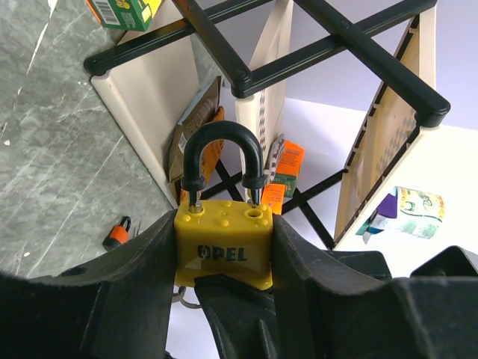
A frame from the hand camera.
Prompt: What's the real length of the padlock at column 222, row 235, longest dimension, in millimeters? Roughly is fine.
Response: Approximately 66 mm.

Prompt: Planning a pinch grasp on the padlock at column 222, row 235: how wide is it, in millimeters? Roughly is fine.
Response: Approximately 39 mm.

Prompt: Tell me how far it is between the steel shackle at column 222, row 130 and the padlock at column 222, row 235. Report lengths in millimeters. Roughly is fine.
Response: Approximately 43 mm.

